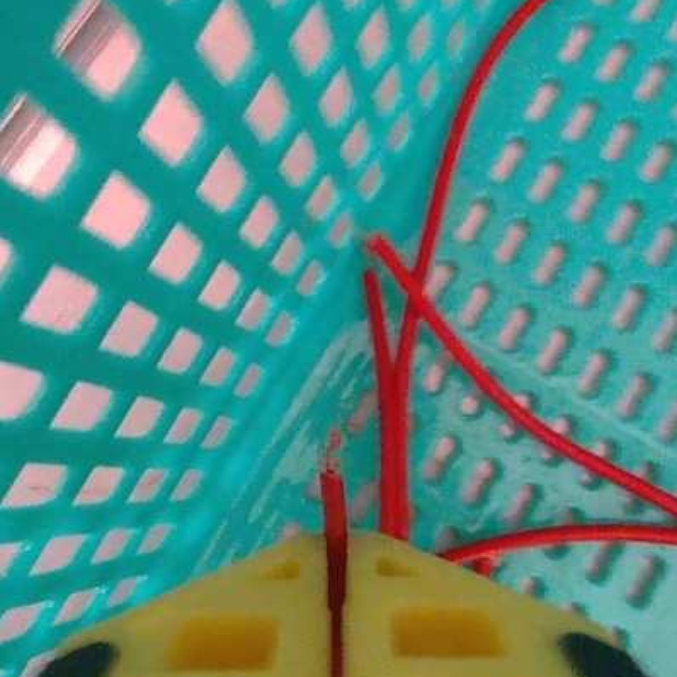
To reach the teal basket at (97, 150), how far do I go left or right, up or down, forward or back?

About 22 millimetres left, 60 millimetres up and 9 millimetres back.

